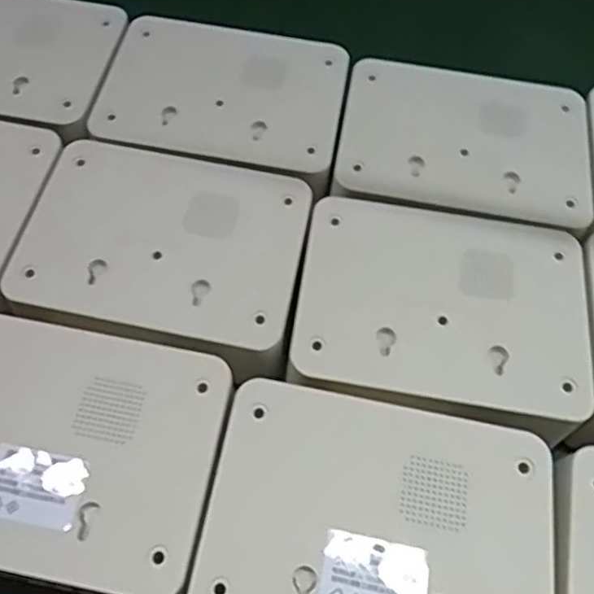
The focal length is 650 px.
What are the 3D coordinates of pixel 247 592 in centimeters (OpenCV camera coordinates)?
(-1.9, 11.4, 26.1)

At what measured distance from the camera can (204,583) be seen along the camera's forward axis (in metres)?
0.26

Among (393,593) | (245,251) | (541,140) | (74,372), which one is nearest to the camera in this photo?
(393,593)

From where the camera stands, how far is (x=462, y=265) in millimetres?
329

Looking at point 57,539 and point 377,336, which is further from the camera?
point 377,336

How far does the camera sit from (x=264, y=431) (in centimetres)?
28.9

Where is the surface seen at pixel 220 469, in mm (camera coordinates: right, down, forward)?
(-32, 72, 280)

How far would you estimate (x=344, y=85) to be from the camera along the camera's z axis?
0.38 metres

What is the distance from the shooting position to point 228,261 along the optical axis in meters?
0.33

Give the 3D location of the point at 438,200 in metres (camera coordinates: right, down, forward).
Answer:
(0.075, -0.052, 0.346)

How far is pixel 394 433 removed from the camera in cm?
29.1

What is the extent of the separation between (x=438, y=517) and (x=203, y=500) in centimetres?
9.7

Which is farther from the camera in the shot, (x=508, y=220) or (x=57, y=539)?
(x=508, y=220)

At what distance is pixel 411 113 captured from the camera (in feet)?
1.22

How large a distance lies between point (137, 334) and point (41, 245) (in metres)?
0.07

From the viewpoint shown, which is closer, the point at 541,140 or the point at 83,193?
the point at 83,193

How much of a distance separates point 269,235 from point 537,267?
0.14 metres

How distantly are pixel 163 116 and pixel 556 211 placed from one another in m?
0.22

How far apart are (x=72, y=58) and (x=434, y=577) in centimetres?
32.9

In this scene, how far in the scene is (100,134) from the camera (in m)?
0.35

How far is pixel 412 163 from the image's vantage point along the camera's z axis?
1.166ft

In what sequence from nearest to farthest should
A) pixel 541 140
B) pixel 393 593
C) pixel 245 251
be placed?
pixel 393 593
pixel 245 251
pixel 541 140

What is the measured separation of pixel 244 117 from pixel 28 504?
0.22 m
